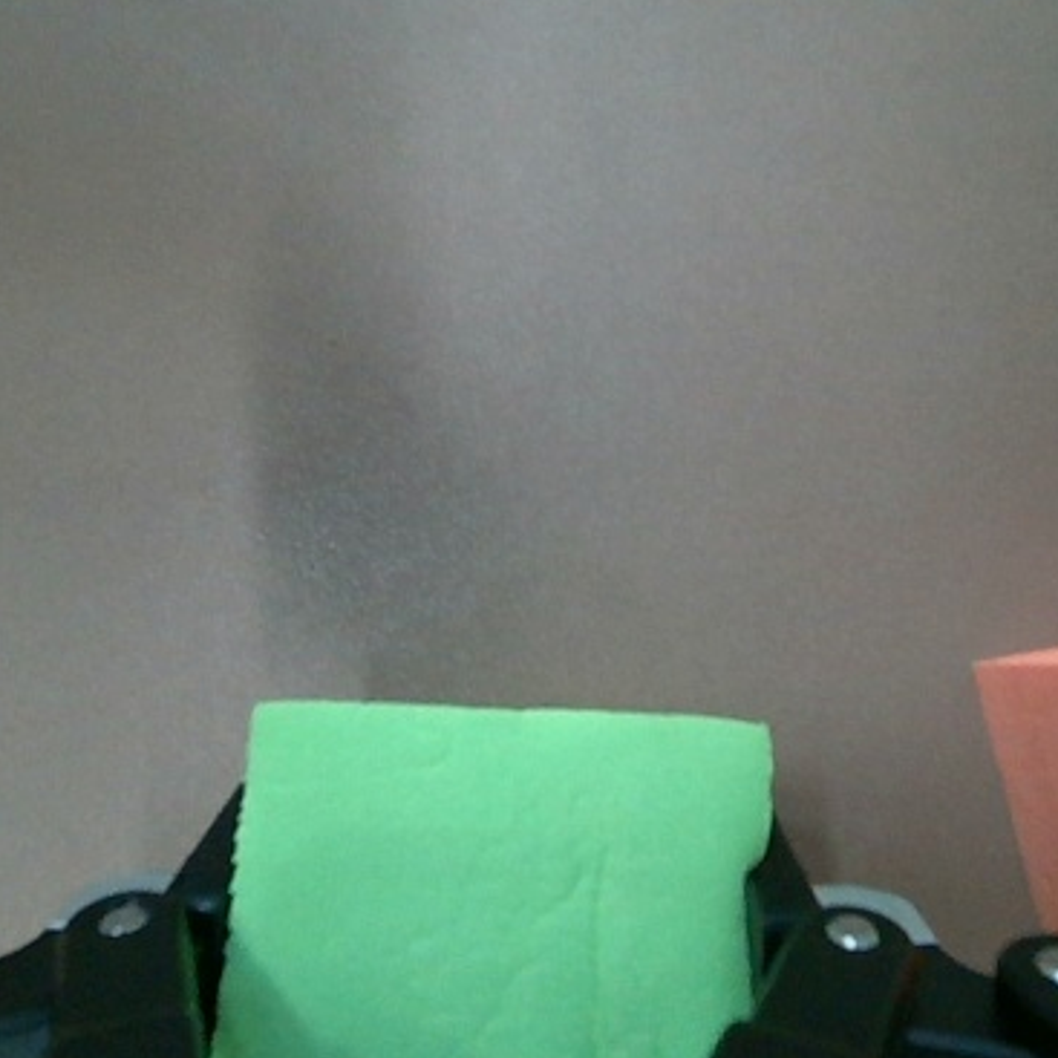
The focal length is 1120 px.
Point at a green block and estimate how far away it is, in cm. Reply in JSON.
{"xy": [488, 918], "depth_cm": 11.9}
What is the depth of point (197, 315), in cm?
21.1
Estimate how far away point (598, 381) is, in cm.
20.6
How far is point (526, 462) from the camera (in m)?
0.203
